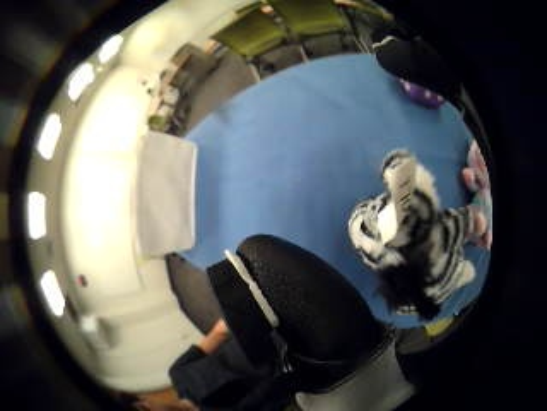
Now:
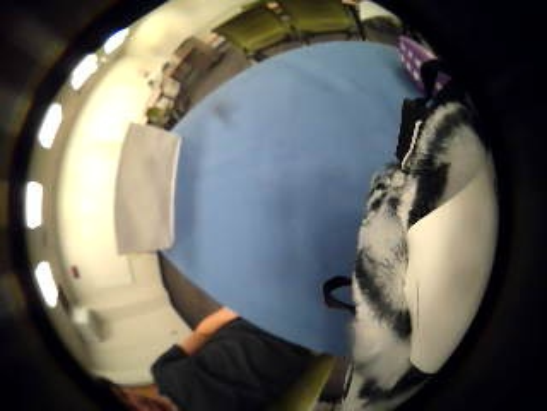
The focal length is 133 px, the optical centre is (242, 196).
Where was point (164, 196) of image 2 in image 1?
[184, 199]
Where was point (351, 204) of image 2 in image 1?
[349, 194]
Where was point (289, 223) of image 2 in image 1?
[303, 213]
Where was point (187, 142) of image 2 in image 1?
[203, 150]
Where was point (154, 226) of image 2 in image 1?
[176, 228]
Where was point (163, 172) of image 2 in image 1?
[181, 177]
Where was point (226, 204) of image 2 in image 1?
[247, 202]
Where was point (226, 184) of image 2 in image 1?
[246, 185]
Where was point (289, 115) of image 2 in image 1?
[297, 126]
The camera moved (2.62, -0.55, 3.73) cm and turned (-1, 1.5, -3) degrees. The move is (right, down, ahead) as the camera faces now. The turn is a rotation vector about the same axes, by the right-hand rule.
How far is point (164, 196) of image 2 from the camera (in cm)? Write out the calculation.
In image 1: (184, 199)
Lens distortion: too large to triangulate
Depth ≈ 29.9 cm
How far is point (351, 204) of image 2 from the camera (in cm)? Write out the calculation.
In image 1: (349, 194)
Lens distortion: too large to triangulate
Depth ≈ 10.0 cm
